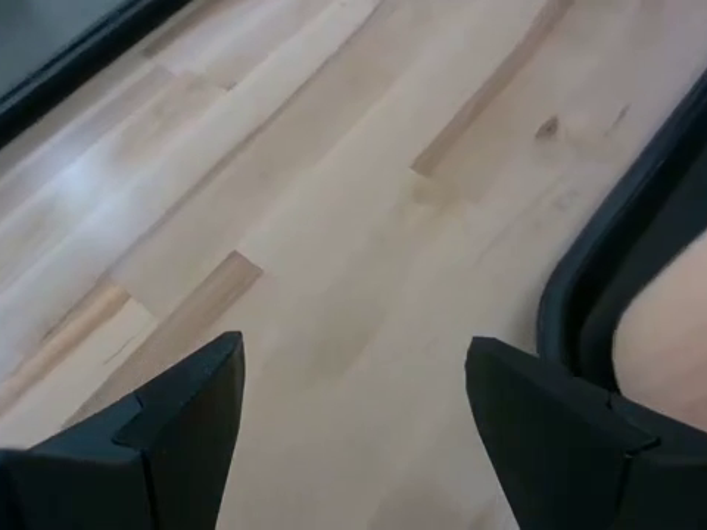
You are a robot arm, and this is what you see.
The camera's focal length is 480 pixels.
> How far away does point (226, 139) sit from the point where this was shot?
The depth is 287 millimetres.
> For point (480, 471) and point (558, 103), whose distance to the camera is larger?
The more distant is point (558, 103).
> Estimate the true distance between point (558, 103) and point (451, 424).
My estimate is 194 millimetres.
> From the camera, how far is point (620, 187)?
The depth is 239 millimetres.
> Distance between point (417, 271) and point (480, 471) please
It comes to 93 millimetres.
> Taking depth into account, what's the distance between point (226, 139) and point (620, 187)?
Estimated: 215 millimetres.
